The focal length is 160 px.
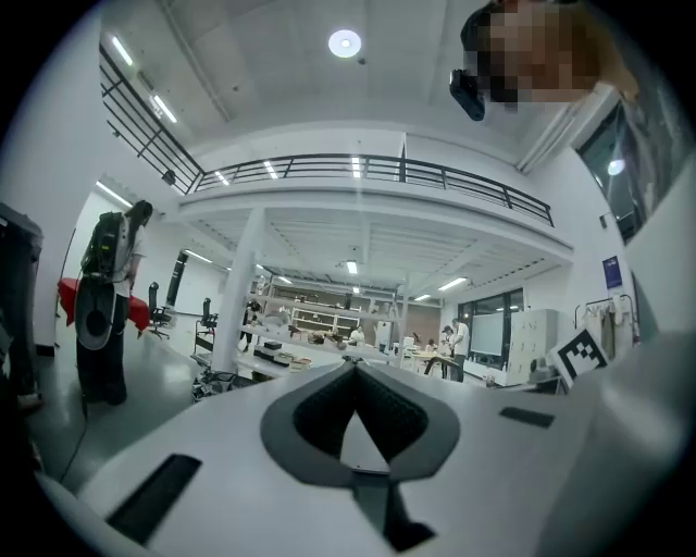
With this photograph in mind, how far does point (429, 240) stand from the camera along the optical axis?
2.75 m

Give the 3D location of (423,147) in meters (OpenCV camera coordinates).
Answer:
(1.468, -2.720, 2.652)

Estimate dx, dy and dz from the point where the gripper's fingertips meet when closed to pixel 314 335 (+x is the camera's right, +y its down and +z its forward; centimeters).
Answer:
(-43.5, 59.1, 171.8)

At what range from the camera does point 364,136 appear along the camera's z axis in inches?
143.19

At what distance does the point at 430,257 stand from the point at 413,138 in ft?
8.60

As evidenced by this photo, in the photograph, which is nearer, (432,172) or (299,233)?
(432,172)

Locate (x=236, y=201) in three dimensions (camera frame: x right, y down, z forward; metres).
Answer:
(-1.822, -1.246, 2.142)

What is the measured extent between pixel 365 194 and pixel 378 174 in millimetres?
740

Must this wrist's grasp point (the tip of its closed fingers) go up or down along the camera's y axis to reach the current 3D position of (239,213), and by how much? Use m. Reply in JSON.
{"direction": "up", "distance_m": 1.125}

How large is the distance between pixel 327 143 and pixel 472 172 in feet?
12.73

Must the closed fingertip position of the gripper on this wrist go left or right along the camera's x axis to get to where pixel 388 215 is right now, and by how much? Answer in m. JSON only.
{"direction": "right", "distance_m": 0.450}

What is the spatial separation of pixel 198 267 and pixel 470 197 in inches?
310.23

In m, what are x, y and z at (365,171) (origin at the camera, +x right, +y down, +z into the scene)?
(0.226, -1.724, 2.309)

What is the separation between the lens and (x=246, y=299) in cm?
191.2

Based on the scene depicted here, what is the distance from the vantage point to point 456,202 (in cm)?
177.4

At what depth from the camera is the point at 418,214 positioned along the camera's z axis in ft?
6.09

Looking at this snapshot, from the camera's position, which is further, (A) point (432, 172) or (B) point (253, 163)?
(B) point (253, 163)

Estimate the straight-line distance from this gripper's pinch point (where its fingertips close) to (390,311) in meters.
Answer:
1.71

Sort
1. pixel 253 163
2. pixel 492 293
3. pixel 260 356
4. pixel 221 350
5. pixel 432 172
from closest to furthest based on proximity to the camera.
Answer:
pixel 221 350 < pixel 260 356 < pixel 432 172 < pixel 253 163 < pixel 492 293

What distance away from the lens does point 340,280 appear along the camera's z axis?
2242mm

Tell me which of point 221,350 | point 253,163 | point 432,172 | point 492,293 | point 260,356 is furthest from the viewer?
point 492,293

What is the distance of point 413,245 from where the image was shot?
299.1 centimetres

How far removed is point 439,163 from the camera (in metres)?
2.53

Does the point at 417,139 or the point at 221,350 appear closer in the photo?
the point at 221,350

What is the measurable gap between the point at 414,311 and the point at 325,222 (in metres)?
4.64

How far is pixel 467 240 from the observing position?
245.0cm

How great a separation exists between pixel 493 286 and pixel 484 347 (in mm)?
1929
